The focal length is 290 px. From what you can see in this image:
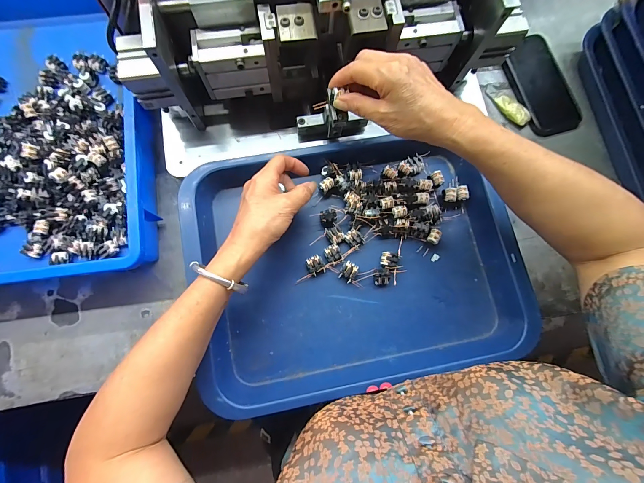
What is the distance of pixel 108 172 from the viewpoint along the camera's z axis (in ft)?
1.293

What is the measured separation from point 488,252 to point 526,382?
183mm

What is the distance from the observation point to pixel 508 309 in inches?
13.99

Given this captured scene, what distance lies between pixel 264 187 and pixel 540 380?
0.949 feet

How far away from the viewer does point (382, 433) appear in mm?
229

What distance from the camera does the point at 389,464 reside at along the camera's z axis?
8.09 inches

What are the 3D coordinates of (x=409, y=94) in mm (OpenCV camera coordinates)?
(76, -129, 257)

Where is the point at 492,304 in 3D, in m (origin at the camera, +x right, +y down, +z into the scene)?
(0.218, 0.081, 0.373)

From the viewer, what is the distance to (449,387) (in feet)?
0.817

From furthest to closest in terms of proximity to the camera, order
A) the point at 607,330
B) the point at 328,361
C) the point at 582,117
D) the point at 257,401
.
the point at 582,117 > the point at 328,361 > the point at 257,401 > the point at 607,330

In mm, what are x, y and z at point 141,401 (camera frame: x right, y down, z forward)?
(-144, 128, 234)

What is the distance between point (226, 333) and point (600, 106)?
625 mm

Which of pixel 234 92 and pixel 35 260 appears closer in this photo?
pixel 234 92

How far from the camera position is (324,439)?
225mm

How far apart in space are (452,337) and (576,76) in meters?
0.476

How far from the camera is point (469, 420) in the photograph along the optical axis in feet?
0.706

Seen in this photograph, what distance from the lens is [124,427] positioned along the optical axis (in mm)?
227

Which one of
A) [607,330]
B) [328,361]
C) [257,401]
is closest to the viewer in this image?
[607,330]

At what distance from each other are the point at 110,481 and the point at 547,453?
0.298m

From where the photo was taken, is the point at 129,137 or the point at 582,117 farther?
the point at 582,117

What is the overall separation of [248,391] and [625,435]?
30.6 centimetres

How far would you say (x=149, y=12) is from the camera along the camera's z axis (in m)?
0.264
